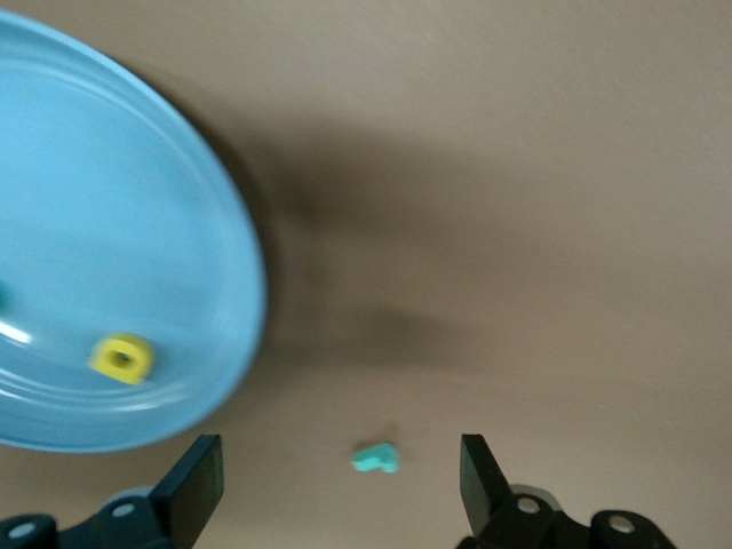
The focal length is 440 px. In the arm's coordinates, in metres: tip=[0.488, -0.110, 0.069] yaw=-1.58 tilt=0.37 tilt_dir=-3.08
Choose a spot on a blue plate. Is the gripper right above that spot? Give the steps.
Blue plate: at (128, 235)
Spot straight below the gripper: (345, 332)
Error right in the image ≈ -0.098 m
Error up in the image ≈ 0.059 m
Image right, in the arm's axes = (cos(yaw), sin(yaw)) = (cos(-1.58), sin(-1.58)) = (-0.009, -1.000)
Image up, in the arm's axes = (-sin(yaw), cos(yaw)) = (1.000, -0.009)
Move = error right · image right + error up · image up = -0.098 · (-0.009, -1.000) + 0.059 · (1.000, -0.009) = (0.060, 0.097) m
Target = tip + move = (0.488, -0.110) + (0.060, 0.097) = (0.548, -0.013) m
Distance to move = √(0.060² + 0.097²) = 0.114 m
Lined up (within 0.02 m)? 0.114 ≥ 0.02, so no
